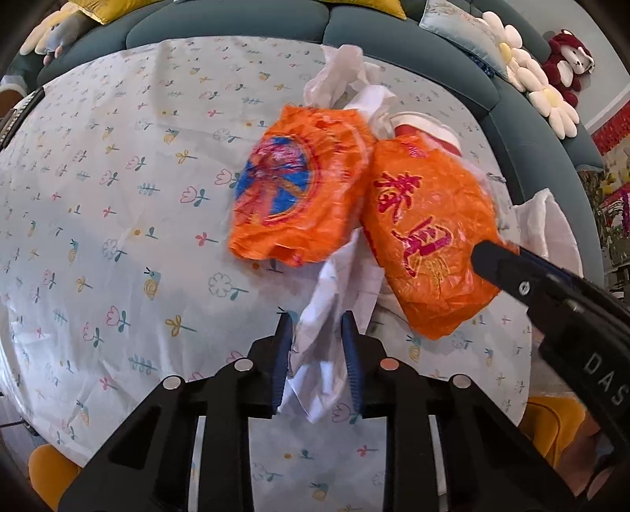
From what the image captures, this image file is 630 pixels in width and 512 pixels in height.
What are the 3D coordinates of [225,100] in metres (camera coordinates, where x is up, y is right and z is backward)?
(0.161, -0.093, -0.201)

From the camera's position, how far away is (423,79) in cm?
30.9

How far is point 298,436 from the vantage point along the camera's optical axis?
12.9 centimetres

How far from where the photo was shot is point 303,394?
0.122 metres

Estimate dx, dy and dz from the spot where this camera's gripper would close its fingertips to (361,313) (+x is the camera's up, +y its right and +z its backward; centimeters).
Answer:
(-0.1, 2.9, -1.7)

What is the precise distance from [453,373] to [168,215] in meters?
0.260

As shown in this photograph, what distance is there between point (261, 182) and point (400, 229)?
92mm

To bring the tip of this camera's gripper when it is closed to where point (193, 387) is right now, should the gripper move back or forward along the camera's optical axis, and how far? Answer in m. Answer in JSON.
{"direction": "back", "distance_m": 0.062}

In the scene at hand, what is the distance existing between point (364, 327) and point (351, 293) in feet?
0.080

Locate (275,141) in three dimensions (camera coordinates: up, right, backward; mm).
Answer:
(79, -28, -153)

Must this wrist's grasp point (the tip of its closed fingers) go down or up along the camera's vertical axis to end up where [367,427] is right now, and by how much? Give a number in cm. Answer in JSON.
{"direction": "down", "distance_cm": 8.7}

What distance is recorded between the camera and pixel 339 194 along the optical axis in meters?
0.137

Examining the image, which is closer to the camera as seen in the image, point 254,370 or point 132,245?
point 254,370

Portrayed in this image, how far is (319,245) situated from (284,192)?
4.1 cm

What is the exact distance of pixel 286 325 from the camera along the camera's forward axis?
0.108 meters

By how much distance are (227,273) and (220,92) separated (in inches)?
7.91

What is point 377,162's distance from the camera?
0.145 metres

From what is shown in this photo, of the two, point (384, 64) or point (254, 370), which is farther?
point (384, 64)

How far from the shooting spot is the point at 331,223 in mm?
137

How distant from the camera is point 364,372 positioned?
76mm

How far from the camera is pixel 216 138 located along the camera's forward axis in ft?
0.604

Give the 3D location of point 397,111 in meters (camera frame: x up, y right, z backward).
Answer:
(0.179, 0.101, -0.249)

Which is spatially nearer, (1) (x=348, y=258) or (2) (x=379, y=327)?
(1) (x=348, y=258)

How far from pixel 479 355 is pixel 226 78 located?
0.396 metres

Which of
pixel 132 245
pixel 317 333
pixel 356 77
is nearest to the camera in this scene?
pixel 317 333

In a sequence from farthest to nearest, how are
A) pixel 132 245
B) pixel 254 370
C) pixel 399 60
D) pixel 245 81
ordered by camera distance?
pixel 399 60, pixel 245 81, pixel 132 245, pixel 254 370

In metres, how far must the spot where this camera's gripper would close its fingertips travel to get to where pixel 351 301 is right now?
0.028
